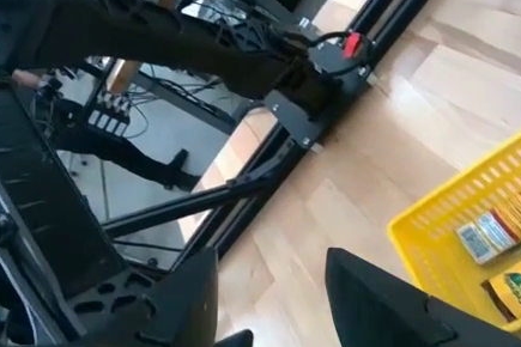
Input: Please give the three-axis offset from the jaws to the yellow tray near (x=467, y=274). Give it in mm.
Output: For the jaws to reach the yellow tray near (x=467, y=274), they need to travel 173 millimetres to the right, 112 millimetres down and 175 millimetres forward.
